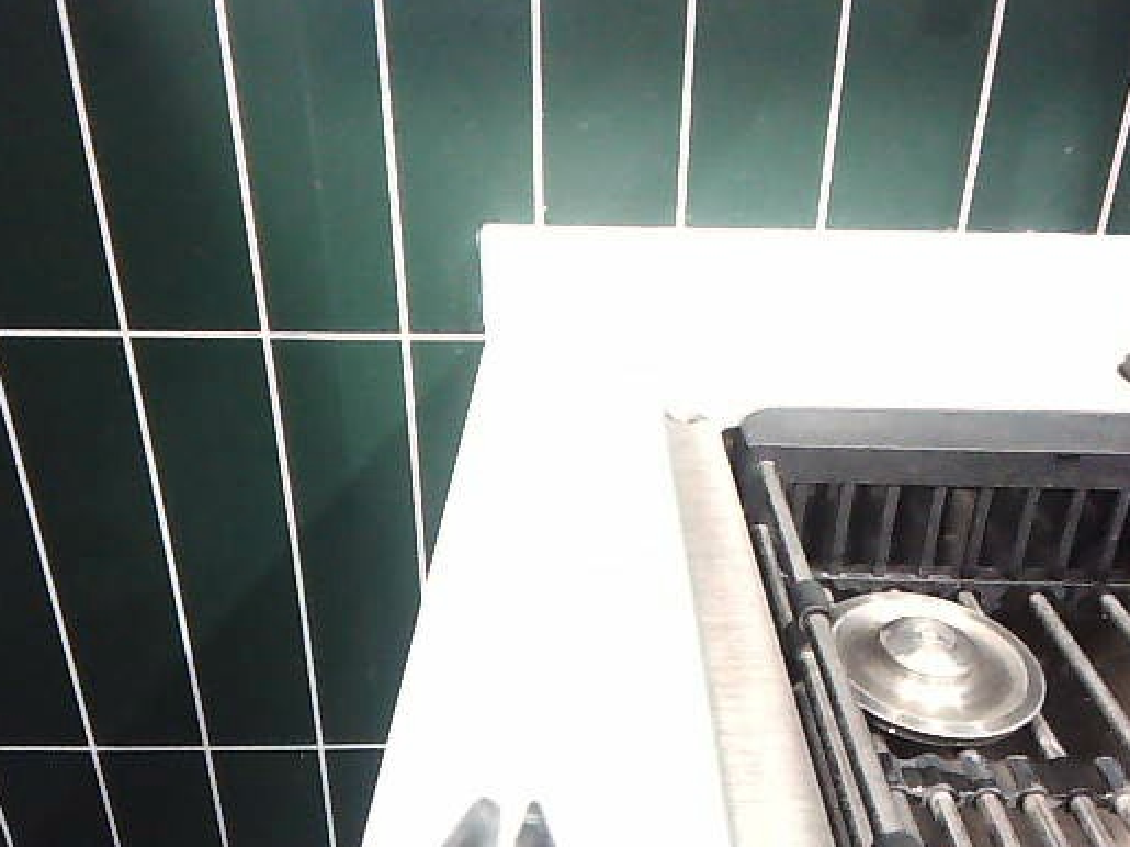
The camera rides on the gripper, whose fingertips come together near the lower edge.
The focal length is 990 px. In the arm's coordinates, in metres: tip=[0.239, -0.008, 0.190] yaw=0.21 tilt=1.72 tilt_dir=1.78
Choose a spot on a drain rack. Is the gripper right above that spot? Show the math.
Drain rack: pixel (1027, 788)
Spot straight below the gripper: below the picture
Gap right in the picture ≈ 0.151 m
Gap up in the picture ≈ 0.205 m
Picture right, in the arm's axes = (cos(yaw), sin(yaw)) = (cos(0.21), sin(0.21)) = (0.978, 0.208)
Picture up, in the arm's axes = (-sin(yaw), cos(yaw)) = (-0.208, 0.978)
Move = gap right × picture right + gap up × picture up = 0.151 × (0.978, 0.208) + 0.205 × (-0.208, 0.978) = (0.105, 0.232) m
Goal = tip + move = (0.239, -0.008) + (0.105, 0.232) = (0.344, 0.224) m
Length of the move = √(0.105² + 0.232²) = 0.255 m
Lined up (within 0.02 m)? 0.255 ≥ 0.02, so no
